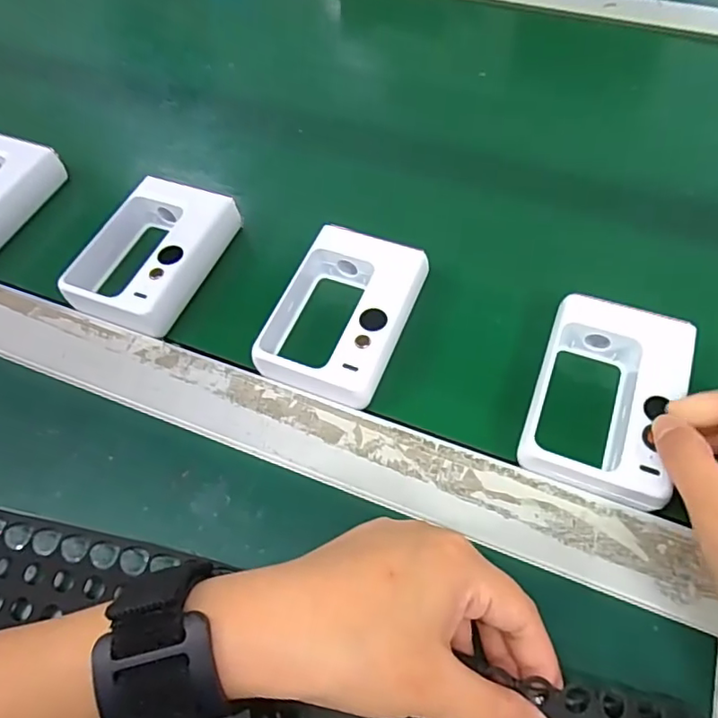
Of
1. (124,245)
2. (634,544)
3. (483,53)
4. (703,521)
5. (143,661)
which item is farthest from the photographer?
(483,53)

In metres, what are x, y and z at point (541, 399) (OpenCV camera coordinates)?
(0.094, 0.021, 0.288)

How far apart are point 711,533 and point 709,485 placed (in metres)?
0.018

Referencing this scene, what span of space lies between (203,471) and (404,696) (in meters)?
0.141

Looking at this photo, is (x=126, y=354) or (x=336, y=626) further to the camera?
(x=126, y=354)

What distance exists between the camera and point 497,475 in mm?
266

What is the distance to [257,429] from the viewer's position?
11.13 inches

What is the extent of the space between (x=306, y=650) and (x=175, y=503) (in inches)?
4.75

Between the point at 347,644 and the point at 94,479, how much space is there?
0.162 m

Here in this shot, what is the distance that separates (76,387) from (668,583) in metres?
0.300

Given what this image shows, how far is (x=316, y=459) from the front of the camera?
0.890 ft

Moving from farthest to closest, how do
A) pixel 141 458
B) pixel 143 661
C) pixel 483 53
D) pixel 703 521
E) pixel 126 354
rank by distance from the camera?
pixel 483 53 → pixel 126 354 → pixel 141 458 → pixel 703 521 → pixel 143 661

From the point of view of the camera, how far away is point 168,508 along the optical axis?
0.263 meters

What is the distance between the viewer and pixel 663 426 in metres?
0.245

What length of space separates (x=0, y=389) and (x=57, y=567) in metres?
0.110

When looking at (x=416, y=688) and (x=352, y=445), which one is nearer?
(x=416, y=688)

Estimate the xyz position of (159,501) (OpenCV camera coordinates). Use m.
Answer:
(-0.094, 0.067, 0.266)

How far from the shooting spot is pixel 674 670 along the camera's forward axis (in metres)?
0.222

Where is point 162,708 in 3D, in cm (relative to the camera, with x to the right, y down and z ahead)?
(-5.5, 9.8, 15.8)

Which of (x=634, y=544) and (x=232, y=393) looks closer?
(x=634, y=544)

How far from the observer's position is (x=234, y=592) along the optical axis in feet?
0.585

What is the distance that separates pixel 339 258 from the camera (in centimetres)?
31.9

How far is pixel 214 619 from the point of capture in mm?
168
